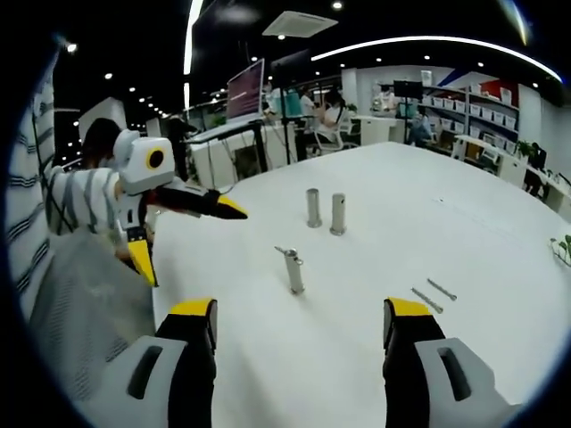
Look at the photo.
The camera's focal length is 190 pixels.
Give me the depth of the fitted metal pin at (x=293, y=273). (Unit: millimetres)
Roughly 193 millimeters.
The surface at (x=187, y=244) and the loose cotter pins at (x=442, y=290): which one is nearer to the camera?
The loose cotter pins at (x=442, y=290).
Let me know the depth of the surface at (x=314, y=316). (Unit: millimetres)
Roughly 184 millimeters.
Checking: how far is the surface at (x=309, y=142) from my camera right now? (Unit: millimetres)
Roughly 2308 millimeters.
